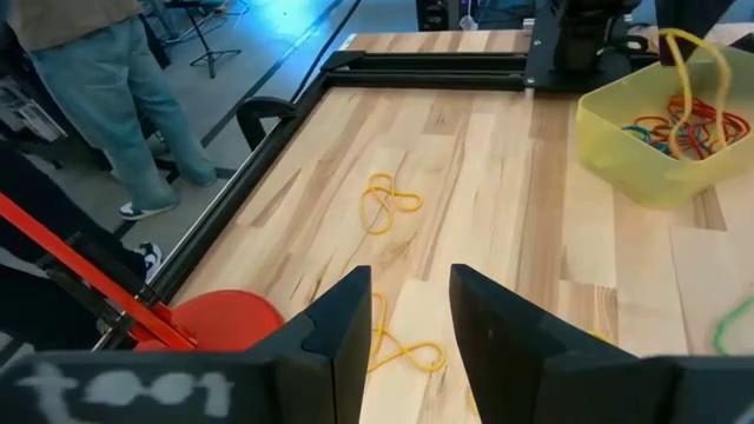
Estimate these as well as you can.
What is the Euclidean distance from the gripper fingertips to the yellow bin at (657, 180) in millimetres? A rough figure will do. roughly 331 mm
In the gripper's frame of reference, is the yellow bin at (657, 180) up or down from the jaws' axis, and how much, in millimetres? 29 mm down
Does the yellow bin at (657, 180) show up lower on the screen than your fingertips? no
